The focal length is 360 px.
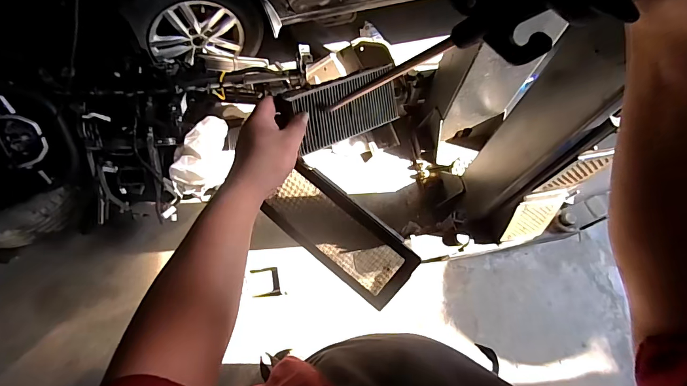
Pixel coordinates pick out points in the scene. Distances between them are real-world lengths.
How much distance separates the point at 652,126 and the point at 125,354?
415mm

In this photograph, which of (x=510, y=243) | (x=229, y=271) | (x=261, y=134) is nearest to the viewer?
(x=229, y=271)

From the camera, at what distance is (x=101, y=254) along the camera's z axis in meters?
1.485

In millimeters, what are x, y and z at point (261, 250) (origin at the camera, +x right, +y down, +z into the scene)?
(-312, 220, 1383)

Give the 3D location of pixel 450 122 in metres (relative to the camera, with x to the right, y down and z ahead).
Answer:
(0.468, -0.308, 1.591)

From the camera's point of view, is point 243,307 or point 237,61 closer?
point 243,307

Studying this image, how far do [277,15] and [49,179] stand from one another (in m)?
1.044

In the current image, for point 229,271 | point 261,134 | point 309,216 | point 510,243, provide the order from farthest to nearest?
point 510,243 → point 309,216 → point 261,134 → point 229,271

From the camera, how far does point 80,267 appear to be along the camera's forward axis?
4.871ft

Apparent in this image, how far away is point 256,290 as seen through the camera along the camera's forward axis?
137.1 centimetres

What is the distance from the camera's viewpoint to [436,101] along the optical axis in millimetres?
1557

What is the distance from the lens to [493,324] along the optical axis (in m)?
1.487

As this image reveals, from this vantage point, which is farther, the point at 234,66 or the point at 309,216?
the point at 234,66

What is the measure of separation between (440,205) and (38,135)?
1.503m

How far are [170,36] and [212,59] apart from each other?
173 mm

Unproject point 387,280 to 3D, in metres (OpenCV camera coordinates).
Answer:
(0.053, 0.105, 0.439)

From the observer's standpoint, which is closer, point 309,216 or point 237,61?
point 309,216

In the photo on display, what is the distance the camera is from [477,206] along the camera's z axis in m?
1.293

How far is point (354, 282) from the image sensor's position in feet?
1.528

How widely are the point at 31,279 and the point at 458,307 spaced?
5.664 feet

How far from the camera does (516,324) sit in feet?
4.831

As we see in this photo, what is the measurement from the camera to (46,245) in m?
1.455

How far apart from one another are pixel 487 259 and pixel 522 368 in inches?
16.42
